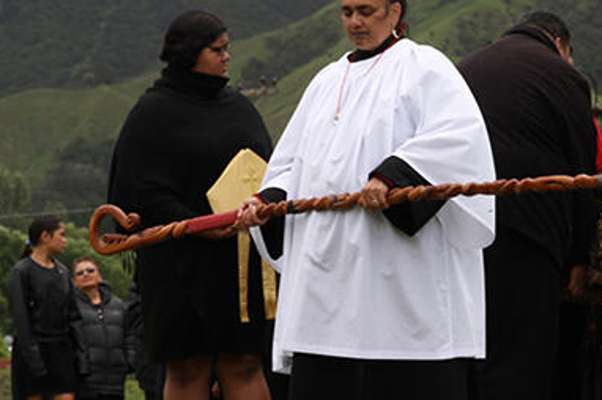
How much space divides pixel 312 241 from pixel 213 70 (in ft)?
5.26

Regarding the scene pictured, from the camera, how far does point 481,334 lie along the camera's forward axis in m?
6.71

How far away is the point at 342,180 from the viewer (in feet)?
22.1

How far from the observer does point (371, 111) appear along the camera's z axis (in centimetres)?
677

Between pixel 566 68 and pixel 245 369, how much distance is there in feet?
7.44

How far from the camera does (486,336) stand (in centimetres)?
744

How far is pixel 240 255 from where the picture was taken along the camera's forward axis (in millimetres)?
7716

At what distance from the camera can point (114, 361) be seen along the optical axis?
13959mm

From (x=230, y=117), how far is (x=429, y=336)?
202 cm

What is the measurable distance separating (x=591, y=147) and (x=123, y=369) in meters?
7.01

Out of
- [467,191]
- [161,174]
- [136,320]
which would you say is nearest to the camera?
[467,191]

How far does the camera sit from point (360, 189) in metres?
6.69

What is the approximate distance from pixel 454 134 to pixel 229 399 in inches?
81.1

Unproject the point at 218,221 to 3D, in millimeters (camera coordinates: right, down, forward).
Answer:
(-374, 96, 7079)

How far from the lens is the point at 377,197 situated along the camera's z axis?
20.9 feet

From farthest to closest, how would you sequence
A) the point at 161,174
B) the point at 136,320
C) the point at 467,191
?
the point at 136,320 → the point at 161,174 → the point at 467,191

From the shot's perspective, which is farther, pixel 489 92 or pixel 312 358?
pixel 489 92

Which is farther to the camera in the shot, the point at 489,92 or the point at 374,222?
the point at 489,92

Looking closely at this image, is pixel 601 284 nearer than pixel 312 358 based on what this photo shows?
No

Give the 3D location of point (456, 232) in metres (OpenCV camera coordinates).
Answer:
(0.67, 0.14, 6.68)

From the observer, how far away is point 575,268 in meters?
8.06

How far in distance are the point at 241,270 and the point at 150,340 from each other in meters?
0.57

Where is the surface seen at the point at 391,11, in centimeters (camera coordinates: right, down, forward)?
(41, -86, 703)
